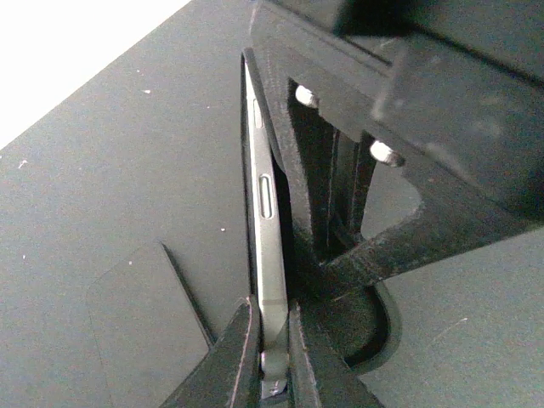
Seen from the camera, the spot at (133, 50) lies at a depth of 486 millimeters.
Taking depth into account, the spot at (133, 50) and the spot at (91, 277) are 363 millimeters apart.
In camera coordinates, the spot at (91, 277) has a depth of 270 millimeters.
The spot at (179, 238) has a depth from the camera of 262 millimeters.
The spot at (479, 327) is at a depth of 166 millimeters.
